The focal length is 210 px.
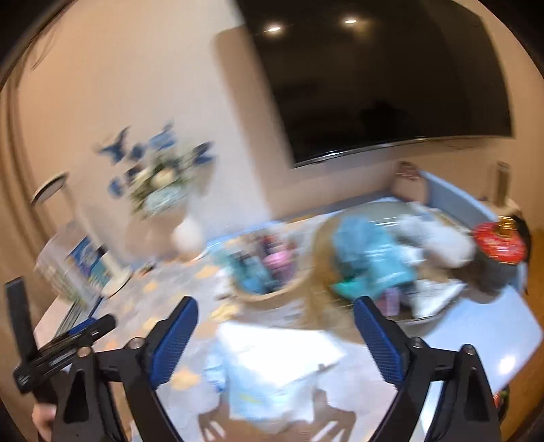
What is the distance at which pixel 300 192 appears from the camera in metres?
0.58

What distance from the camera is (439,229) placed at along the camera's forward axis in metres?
0.24

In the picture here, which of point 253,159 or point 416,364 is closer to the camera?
point 416,364

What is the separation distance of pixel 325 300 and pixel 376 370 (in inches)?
5.44

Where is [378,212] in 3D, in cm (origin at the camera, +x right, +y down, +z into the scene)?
(21.3, -5.8, 39.1)

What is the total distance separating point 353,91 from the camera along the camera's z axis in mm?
346

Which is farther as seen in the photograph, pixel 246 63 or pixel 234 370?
pixel 246 63

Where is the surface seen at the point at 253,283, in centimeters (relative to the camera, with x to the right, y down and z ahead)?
(-2.4, 4.8, 23.6)

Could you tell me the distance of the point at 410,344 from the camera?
0.204 ft

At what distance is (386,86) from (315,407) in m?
0.61

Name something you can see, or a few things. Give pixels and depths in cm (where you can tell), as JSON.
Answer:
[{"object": "white plush toy", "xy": [439, 241], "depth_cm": 22.5}, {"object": "TV", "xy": [380, 78], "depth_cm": 32.2}, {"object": "gold plate", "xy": [321, 244], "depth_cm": 35.9}, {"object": "blue cloth", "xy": [371, 252], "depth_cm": 26.0}, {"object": "round basket", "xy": [268, 292]}, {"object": "red-lidded pot", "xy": [496, 241]}]

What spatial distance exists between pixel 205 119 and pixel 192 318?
1.689ft

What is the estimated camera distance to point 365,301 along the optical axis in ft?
0.33

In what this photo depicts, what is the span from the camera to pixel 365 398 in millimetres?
176

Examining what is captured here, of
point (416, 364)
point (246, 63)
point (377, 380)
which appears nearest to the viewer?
point (416, 364)

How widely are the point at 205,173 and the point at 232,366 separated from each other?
1.590ft

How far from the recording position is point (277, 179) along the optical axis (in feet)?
1.82

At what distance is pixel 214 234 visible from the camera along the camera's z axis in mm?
634
